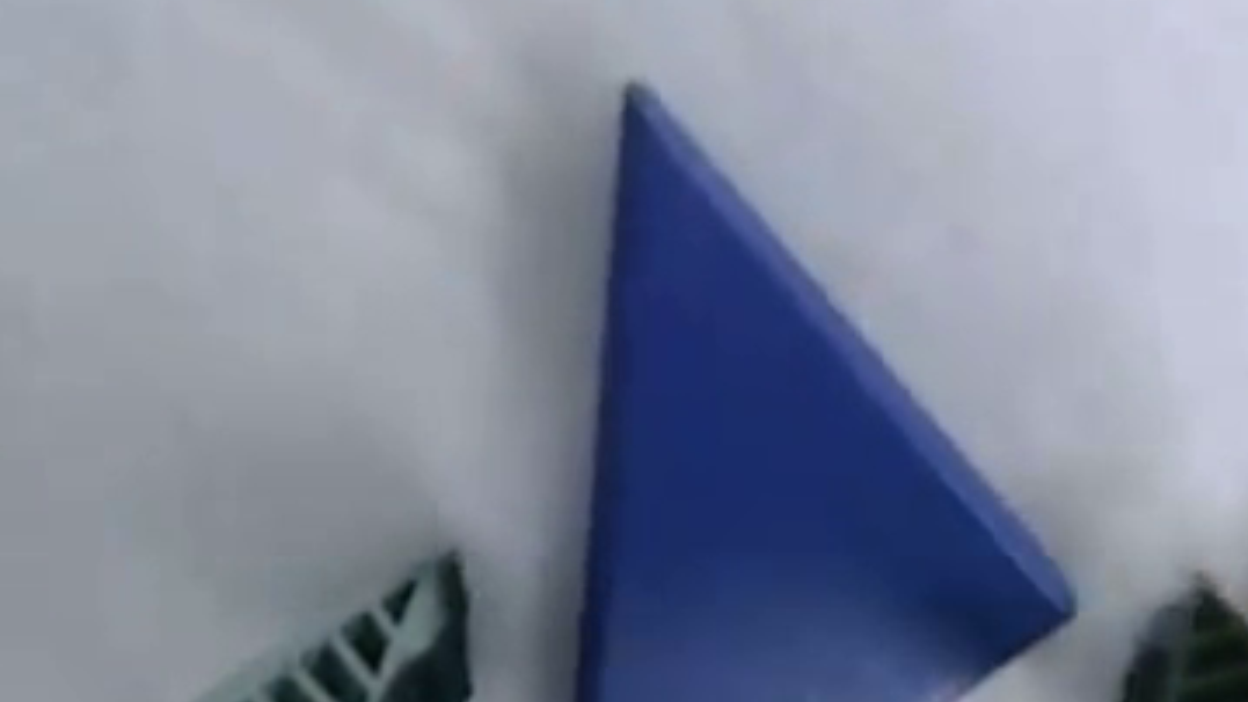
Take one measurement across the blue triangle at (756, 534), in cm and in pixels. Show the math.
True span ≈ 3.4 cm
Edges: (594, 522), (1051, 556)
Apparent span = √((1051 − 594)² + (556 − 522)²) = 458 px
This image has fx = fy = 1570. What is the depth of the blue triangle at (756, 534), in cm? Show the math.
Depth = focal length × true span / apparent span = 1570 × 3.4 / 458 = 11.7 cm
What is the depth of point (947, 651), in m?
0.12
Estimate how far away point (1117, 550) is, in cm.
11.8
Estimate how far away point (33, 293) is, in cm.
11.2
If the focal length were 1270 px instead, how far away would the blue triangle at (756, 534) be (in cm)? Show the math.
Depth = focal length × true span / apparent span = 1270 × 3.4 / 458 = 9.4 cm
